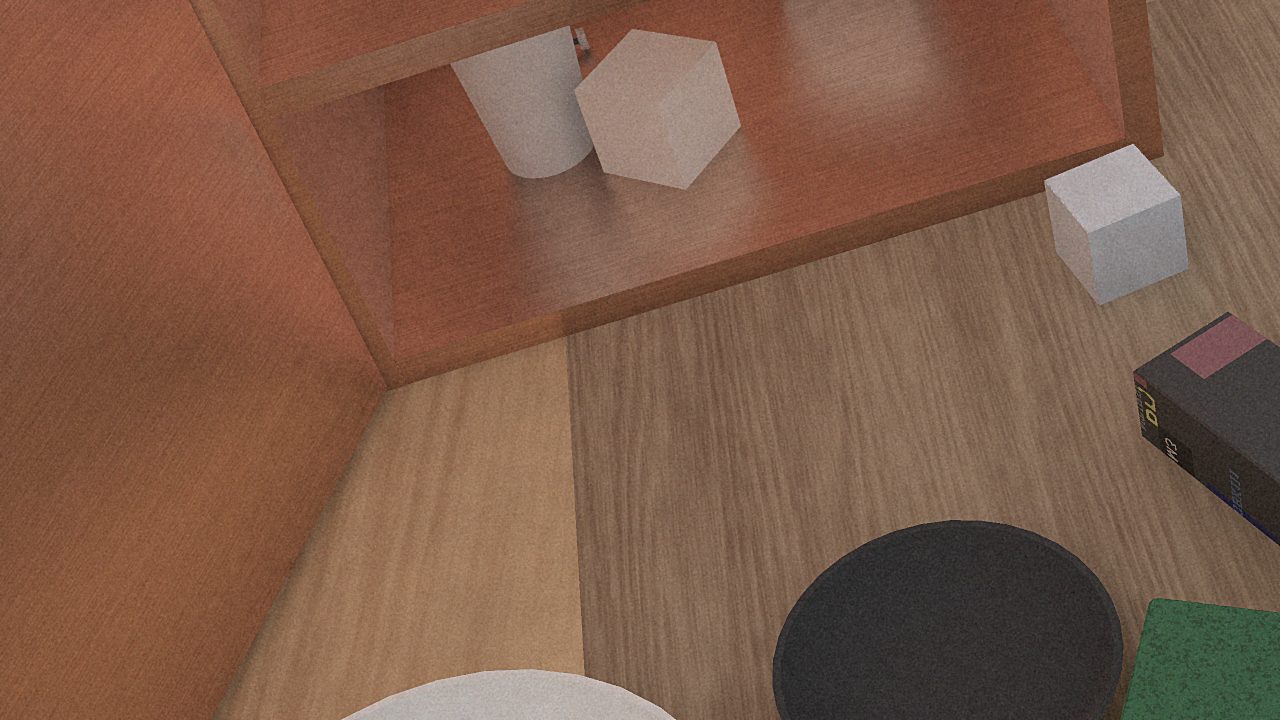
### Range to the cube at (658, 108)?
Options: 568.1 centimeters | 160.9 centimeters | 302.3 centimeters | 85.6 centimeters
85.6 centimeters

### Give the depth of the spot at pixel (157, 519) relative to the camera.
Options: 33.1 centimeters | 153.0 centimeters | 71.2 centimeters
71.2 centimeters

### Please report the distance between the lens and the block at (1117, 224).
Options: 188.4 centimeters | 47.6 centimeters | 75.3 centimeters | 119.1 centimeters
75.3 centimeters

### dist the block at (1117, 224) to the spot at pixel (449, 120)?
Options: 38.1 centimeters | 27.2 centimeters | 19.4 centimeters | 13.9 centimeters
38.1 centimeters

### So which is further, the spot at pixel (272, 459) or the spot at pixel (449, 120)?
Options: the spot at pixel (272, 459) | the spot at pixel (449, 120)
the spot at pixel (449, 120)

### More than 100 centimeters between the camera and the spot at pixel (382, 418)?
Options: No | Yes
No

